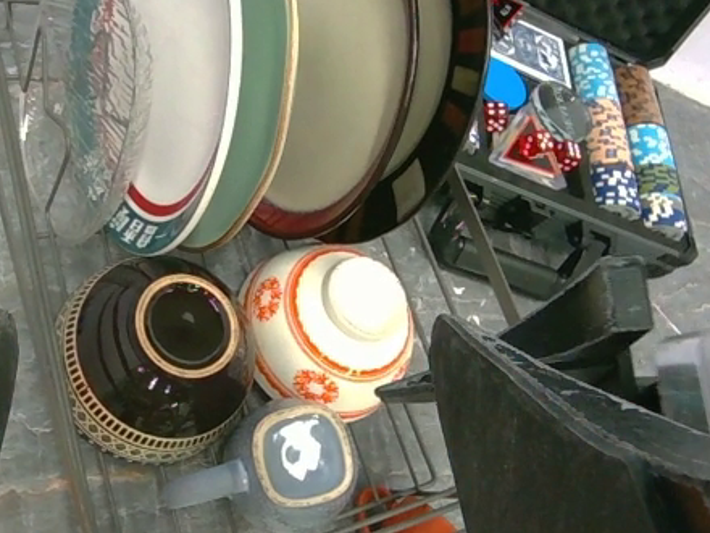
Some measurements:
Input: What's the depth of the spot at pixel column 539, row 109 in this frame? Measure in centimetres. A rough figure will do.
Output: The depth is 58 cm.
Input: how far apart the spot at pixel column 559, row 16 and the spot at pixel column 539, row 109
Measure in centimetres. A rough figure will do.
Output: The distance is about 14 cm.
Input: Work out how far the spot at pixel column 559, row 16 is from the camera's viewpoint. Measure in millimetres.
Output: Roughly 673 mm from the viewpoint.
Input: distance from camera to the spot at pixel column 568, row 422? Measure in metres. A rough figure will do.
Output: That's 0.10 m.
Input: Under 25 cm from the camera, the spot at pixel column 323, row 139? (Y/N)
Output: N
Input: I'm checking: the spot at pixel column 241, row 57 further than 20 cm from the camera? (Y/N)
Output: Y
